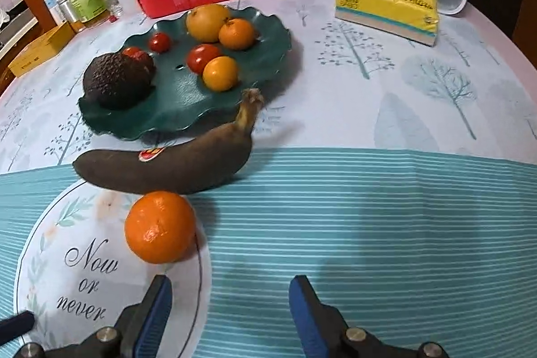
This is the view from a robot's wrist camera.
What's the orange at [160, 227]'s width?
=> 4.5 cm wide.
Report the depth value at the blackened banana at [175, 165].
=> That's 17.5 cm.
